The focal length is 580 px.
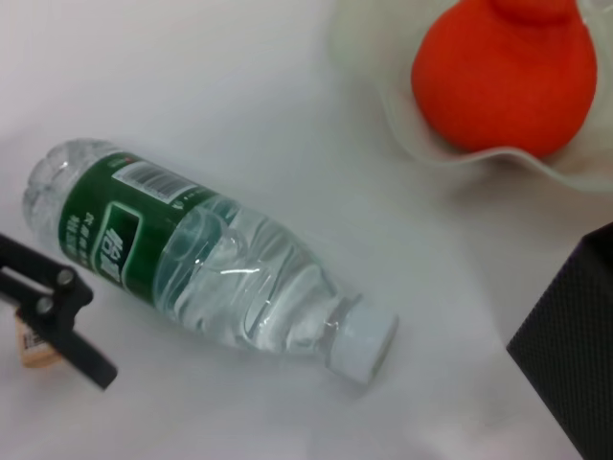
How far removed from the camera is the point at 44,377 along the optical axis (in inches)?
11.10

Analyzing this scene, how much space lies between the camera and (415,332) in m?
0.273

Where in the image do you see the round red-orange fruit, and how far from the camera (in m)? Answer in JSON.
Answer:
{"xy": [508, 81], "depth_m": 0.266}

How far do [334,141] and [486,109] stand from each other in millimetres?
92

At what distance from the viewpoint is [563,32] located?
0.265 metres

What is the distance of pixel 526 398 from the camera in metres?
0.254

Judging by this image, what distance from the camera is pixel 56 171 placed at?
265 millimetres

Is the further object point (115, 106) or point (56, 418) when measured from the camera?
point (115, 106)

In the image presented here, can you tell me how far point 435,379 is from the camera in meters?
0.262

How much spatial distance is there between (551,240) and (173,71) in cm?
24.4

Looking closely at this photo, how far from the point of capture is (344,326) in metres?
0.235

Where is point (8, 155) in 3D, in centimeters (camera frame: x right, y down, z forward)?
(-18.2, -4.5, 34.9)

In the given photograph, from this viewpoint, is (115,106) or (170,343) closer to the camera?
(170,343)

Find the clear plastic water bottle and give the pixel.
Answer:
[206, 268]

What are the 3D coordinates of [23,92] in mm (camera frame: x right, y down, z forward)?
(-184, -88, 372)

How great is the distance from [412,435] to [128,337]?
143 millimetres

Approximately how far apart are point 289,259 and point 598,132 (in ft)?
0.604

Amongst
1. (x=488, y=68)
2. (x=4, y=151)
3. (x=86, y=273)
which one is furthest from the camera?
(x=4, y=151)

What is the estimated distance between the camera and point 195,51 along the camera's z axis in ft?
1.228
